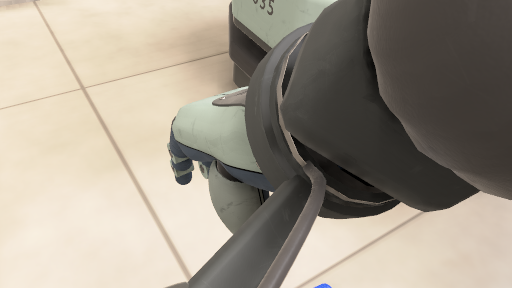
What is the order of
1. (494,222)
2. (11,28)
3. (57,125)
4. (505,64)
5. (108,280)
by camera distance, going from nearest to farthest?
(505,64) < (108,280) < (494,222) < (57,125) < (11,28)

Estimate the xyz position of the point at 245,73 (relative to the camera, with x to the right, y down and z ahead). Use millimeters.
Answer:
(-15, -104, 595)

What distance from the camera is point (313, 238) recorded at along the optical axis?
1.571 ft

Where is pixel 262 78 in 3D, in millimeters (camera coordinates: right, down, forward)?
(2, -19, 120)

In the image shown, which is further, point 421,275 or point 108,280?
point 421,275

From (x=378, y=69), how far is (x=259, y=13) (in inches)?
17.69

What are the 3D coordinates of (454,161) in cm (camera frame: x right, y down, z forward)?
(3.4, 0.3, 7.0)

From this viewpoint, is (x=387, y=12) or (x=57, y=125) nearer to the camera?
(x=387, y=12)

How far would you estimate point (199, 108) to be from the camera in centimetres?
18.5

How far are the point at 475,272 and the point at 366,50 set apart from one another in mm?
470

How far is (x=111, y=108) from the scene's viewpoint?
0.62 meters

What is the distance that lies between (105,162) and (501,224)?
1.711 feet

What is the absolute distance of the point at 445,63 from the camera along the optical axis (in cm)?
5.8

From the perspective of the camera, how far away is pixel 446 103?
0.201 ft

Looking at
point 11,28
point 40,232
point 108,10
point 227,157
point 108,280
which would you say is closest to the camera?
point 227,157

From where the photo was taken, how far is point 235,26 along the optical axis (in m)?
0.62

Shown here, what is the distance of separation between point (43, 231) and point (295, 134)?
442 millimetres

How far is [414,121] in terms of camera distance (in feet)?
0.23

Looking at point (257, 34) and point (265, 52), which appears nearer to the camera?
point (257, 34)

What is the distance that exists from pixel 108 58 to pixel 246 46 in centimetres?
28.5

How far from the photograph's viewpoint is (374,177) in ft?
0.35

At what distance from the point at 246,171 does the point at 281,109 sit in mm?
53

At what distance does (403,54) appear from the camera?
6.5 centimetres
